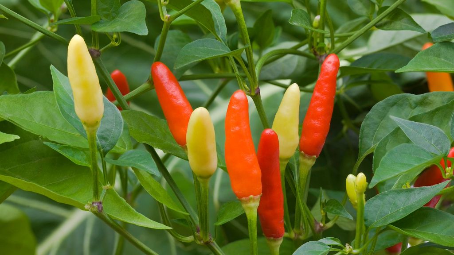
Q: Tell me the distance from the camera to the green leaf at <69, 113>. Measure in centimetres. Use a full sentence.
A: The green leaf at <69, 113> appears at a camera distance of 26.8 cm.
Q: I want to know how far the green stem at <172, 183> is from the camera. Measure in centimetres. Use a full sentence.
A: The green stem at <172, 183> appears at a camera distance of 30.7 cm.
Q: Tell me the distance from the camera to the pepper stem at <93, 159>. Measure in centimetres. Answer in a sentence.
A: The distance from the camera to the pepper stem at <93, 159> comes out to 26.4 cm.
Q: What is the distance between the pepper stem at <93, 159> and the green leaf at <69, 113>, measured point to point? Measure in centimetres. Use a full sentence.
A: The vector from the pepper stem at <93, 159> to the green leaf at <69, 113> has a length of 2.0 cm.
